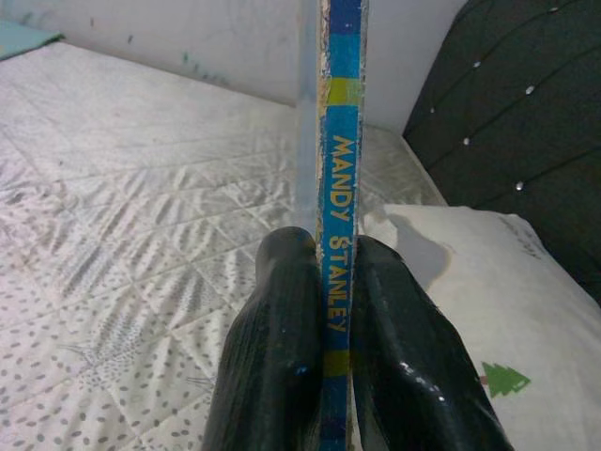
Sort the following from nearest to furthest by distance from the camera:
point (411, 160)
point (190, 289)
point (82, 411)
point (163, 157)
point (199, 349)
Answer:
point (82, 411)
point (199, 349)
point (190, 289)
point (163, 157)
point (411, 160)

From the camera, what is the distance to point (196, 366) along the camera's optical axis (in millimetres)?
484

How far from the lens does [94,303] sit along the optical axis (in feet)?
1.681

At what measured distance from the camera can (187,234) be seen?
2.236ft

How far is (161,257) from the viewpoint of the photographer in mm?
616

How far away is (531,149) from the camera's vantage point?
33.40 inches

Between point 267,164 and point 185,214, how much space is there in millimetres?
318

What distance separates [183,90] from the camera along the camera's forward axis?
1.229 meters

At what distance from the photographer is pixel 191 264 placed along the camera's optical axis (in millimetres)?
624

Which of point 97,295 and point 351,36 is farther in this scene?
point 97,295

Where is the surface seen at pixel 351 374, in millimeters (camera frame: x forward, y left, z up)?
(81, -10, -32)

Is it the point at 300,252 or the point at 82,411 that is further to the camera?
the point at 82,411

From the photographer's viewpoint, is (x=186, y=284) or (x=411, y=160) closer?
(x=186, y=284)

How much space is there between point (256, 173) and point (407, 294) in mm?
888

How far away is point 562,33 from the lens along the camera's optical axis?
832mm

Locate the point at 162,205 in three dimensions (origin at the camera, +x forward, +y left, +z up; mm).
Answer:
(725, 270, 35)

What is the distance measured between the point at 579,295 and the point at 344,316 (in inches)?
24.99

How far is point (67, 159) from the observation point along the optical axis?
757 mm

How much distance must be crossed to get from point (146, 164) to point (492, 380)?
744 mm

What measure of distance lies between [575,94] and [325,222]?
91.6 cm

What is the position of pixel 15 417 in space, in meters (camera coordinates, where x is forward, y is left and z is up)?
(0.384, 0.291, -0.195)

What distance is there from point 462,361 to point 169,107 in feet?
3.811

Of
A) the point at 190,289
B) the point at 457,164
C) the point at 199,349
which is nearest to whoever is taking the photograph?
the point at 199,349
